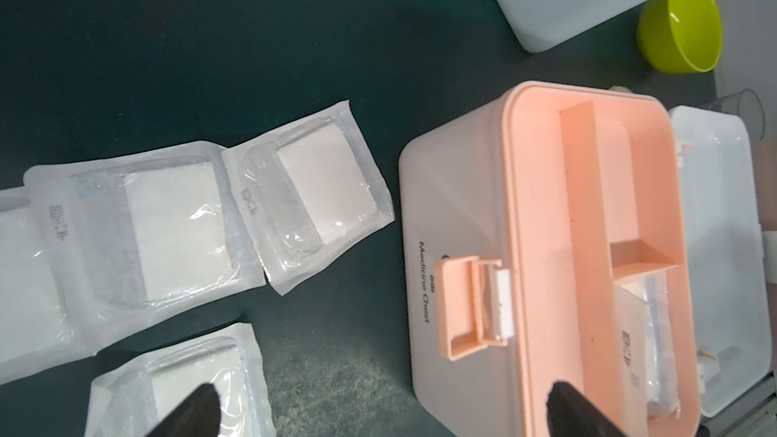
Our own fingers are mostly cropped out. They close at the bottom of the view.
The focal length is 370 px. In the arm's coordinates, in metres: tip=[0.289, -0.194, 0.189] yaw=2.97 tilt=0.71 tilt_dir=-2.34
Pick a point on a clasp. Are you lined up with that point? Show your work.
Clasp: pixel (471, 307)
Where the gripper would land if lowered straight down: (269, 305)
Gap right in the image ~ 0.084 m
Gap up in the image ~ 0.009 m
Image right, in the arm's axes = (cos(yaw), sin(yaw)) = (cos(2.97), sin(2.97)) = (-0.985, 0.171)
Image up, in the arm's axes = (-sin(yaw), cos(yaw)) = (-0.171, -0.985)
Move = gap right * image right + gap up * image up = 0.084 * (-0.985, 0.171) + 0.009 * (-0.171, -0.985) = (-0.084, 0.005) m
Goal = tip + move = (0.289, -0.194) + (-0.084, 0.005) = (0.205, -0.189) m
Length of the move = sqrt((-0.084)**2 + 0.005**2) = 0.084 m
Lined up (within 0.02 m)? 0.084 >= 0.02, so no
